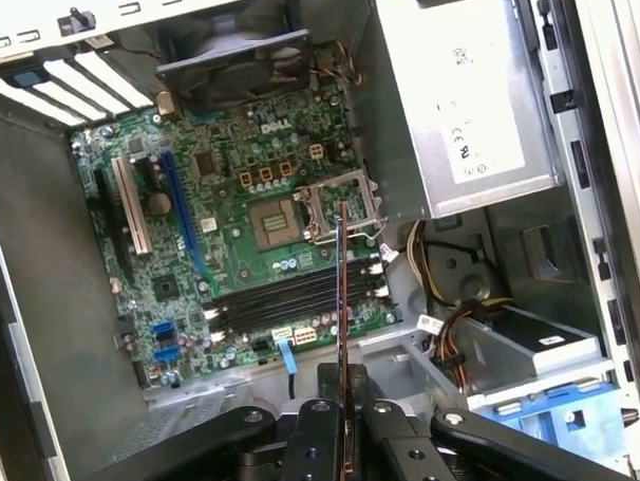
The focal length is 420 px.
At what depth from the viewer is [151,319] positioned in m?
0.374

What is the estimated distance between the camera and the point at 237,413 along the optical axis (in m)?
0.107

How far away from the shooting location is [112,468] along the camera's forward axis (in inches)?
3.26

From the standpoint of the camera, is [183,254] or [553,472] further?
[183,254]

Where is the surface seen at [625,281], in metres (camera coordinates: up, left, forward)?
(-0.023, -0.171, 0.233)

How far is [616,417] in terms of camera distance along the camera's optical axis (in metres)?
0.235

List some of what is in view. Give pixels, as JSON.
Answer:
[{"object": "ram", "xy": [340, 296]}]

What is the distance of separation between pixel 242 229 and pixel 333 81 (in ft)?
0.513

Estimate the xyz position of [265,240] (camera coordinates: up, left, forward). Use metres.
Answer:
(0.000, 0.049, 0.377)

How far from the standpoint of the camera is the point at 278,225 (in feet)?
1.235

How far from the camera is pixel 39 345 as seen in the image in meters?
0.264

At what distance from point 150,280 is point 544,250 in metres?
0.313

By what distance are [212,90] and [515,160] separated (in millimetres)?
199

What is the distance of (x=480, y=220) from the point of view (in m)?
0.397

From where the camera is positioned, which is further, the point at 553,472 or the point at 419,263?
the point at 419,263

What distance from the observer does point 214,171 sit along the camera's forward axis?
1.226 ft

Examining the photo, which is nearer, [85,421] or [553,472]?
[553,472]

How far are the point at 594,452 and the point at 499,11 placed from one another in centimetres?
25.8
